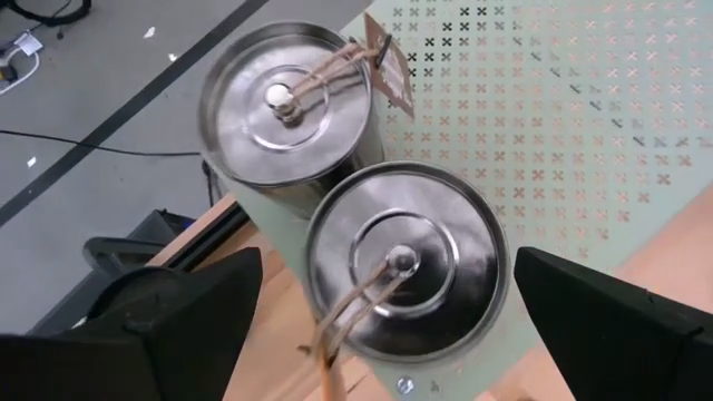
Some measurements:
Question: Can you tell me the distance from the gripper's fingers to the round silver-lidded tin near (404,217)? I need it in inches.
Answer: My estimate: 1.2 inches.

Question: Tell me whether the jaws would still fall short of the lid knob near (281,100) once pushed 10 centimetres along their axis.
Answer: No

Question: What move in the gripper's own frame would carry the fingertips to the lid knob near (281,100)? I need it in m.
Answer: It's 0.042 metres left, 0.045 metres up and 0.055 metres forward.

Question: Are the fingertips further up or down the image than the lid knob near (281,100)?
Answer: The fingertips are further down in the image.

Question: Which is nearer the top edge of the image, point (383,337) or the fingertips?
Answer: The fingertips are closer to the top edge than point (383,337).

